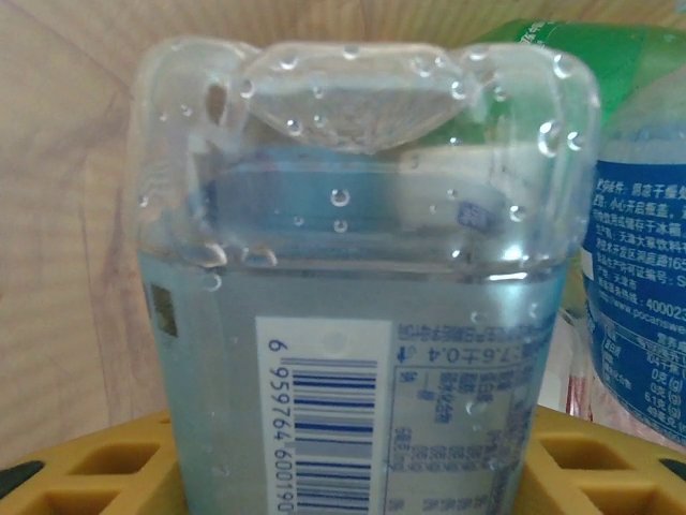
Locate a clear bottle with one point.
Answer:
(354, 268)

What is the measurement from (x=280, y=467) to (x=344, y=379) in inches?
0.65

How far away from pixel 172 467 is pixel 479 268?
54 millimetres

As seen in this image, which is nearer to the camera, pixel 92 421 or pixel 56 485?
pixel 56 485

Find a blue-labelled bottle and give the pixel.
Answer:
(643, 279)

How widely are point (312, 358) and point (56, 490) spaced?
0.04 metres

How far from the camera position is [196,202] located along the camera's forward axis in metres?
0.05

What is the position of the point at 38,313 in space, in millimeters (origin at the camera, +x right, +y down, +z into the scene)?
(-168, 31, 234)

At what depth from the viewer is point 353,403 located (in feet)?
0.18

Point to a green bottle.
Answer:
(600,54)

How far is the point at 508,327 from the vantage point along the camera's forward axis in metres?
0.05

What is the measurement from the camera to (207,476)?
61 millimetres

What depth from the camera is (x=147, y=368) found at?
0.791ft

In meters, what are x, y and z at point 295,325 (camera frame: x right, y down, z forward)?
(-0.005, 0.009, 0.053)

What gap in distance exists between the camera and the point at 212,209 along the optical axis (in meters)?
0.05

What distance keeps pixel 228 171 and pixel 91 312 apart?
22.7cm

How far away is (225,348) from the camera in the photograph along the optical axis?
5.4cm

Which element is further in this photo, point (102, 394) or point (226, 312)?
point (102, 394)

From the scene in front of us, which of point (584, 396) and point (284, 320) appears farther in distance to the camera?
point (584, 396)

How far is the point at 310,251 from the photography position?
51 millimetres
